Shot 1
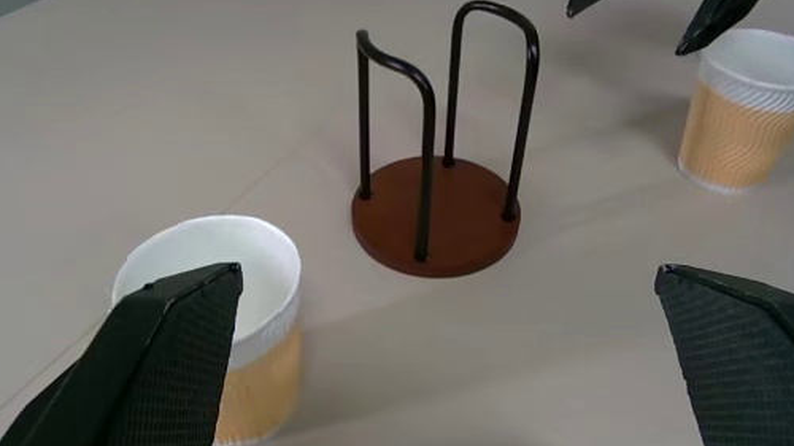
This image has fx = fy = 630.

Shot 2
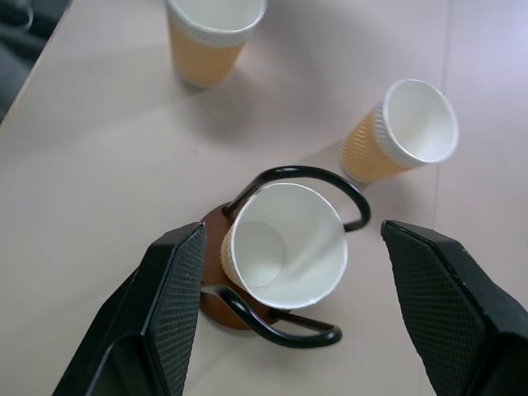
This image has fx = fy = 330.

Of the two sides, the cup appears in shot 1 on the right.
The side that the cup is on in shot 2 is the right.
